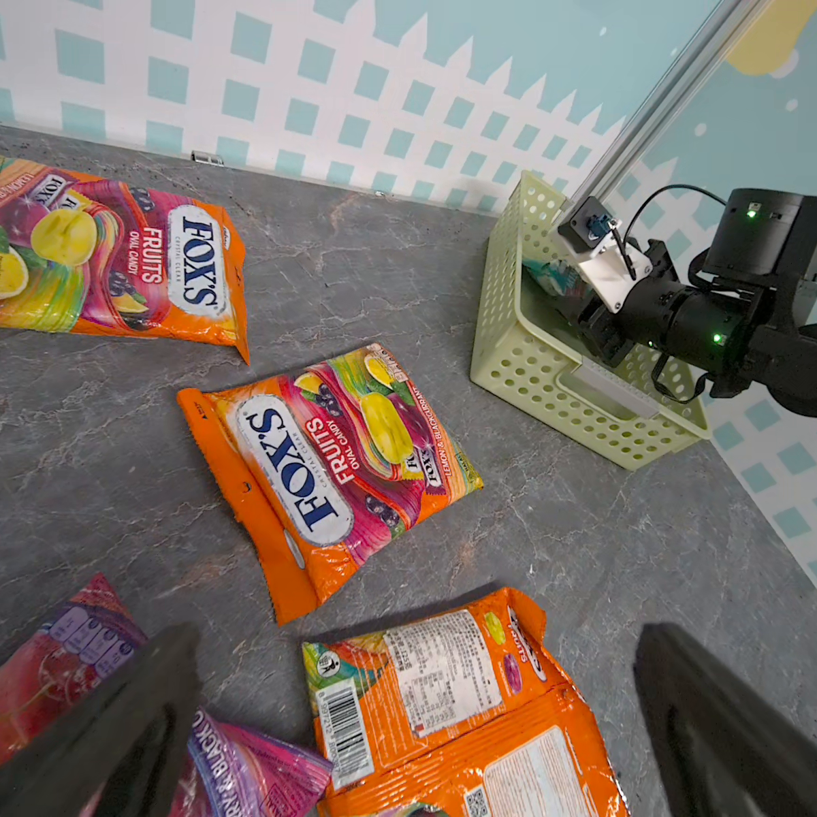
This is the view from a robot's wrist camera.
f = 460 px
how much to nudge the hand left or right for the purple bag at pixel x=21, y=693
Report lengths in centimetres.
left by 13.3 centimetres
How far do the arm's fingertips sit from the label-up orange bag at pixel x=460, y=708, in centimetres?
17.5 centimetres
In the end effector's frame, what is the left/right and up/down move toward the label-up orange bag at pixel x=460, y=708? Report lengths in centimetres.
right by 2.5 centimetres / down by 15.4 centimetres
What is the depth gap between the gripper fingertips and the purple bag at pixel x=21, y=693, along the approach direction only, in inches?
1.3 inches
